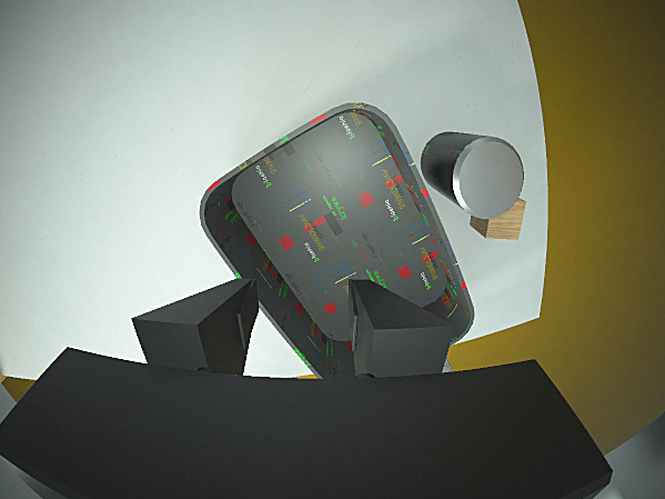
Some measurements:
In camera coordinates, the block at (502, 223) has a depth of 31.8 centimeters.
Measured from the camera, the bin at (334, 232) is 37.0 centimeters away.
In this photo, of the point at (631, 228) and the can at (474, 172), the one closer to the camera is the can at (474, 172).
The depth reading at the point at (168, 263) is 39.0 centimeters.
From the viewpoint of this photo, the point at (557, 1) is 77.7 centimeters away.
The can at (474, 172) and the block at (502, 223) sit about 11.8 centimeters from each other.
